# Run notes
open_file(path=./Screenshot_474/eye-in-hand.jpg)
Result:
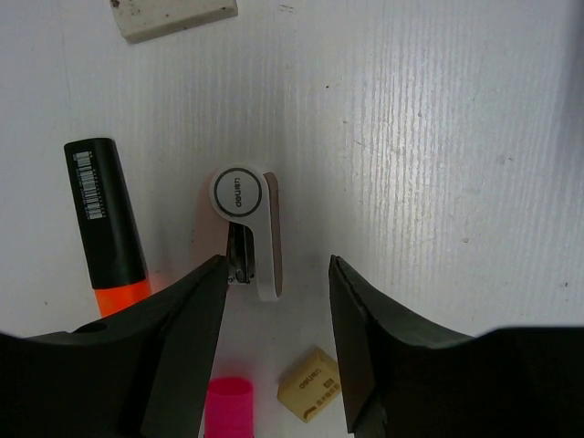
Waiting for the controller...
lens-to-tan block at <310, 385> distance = 0.18 m
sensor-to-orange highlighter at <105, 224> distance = 0.17 m
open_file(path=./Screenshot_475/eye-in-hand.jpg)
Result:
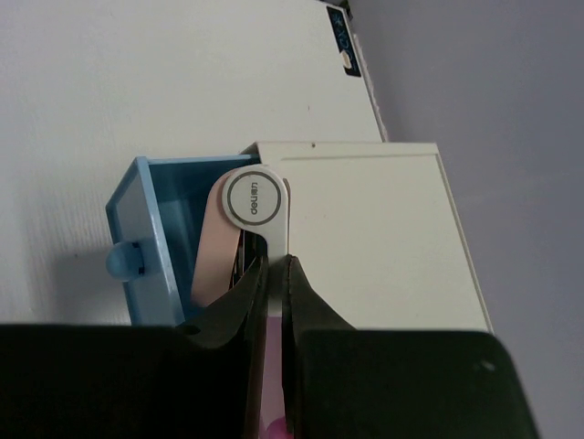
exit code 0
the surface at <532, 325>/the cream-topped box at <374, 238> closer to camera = The cream-topped box at <374, 238>
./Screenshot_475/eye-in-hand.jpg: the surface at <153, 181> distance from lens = 0.17 m
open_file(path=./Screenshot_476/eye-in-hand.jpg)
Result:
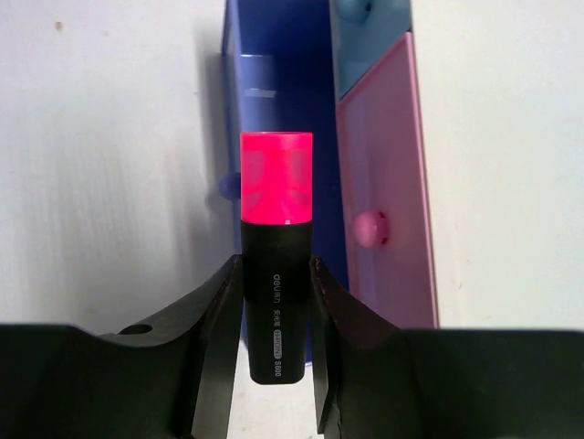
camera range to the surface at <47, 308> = 0.24 m
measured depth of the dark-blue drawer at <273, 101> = 0.28 m
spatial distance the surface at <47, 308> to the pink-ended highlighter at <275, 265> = 0.19 m
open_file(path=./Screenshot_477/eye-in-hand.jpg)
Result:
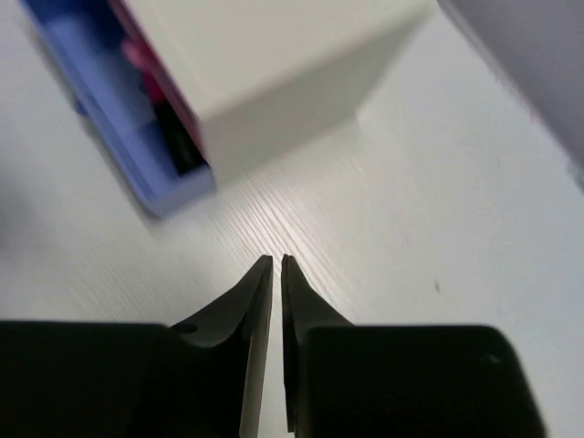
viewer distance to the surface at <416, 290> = 0.36 m
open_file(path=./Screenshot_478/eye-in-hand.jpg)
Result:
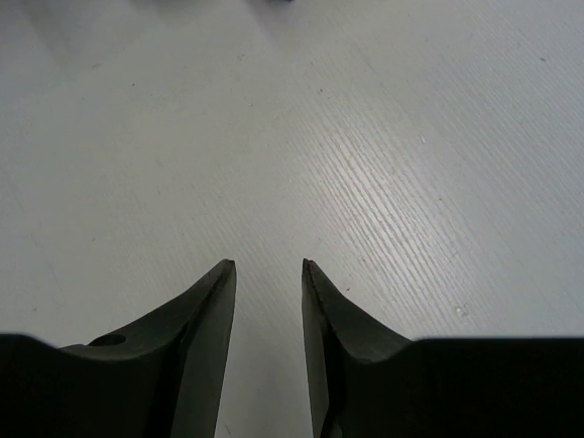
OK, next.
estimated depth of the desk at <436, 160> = 0.28 m
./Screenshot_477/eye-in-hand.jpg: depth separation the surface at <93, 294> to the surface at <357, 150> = 0.06 m
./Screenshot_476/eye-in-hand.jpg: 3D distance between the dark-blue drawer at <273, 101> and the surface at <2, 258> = 0.22 m
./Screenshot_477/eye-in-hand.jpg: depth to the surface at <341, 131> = 0.38 m
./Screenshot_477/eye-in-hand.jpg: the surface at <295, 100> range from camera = 0.24 m
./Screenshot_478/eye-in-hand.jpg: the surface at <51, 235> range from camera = 0.30 m
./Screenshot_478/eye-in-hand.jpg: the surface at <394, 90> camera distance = 0.29 m
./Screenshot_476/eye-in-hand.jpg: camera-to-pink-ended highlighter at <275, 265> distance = 0.13 m
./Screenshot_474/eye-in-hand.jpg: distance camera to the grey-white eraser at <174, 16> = 0.16 m
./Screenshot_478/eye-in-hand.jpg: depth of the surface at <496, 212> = 0.27 m
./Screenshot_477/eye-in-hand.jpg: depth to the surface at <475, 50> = 0.43 m
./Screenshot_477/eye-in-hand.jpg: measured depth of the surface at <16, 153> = 0.32 m
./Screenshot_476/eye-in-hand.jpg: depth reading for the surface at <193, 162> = 0.27 m
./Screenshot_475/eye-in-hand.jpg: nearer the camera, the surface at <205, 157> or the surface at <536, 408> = The surface at <205, 157>
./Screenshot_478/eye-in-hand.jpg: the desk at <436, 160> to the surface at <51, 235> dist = 0.30 m
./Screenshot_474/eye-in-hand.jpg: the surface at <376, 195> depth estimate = 0.17 m
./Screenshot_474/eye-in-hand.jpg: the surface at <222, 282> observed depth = 0.14 m
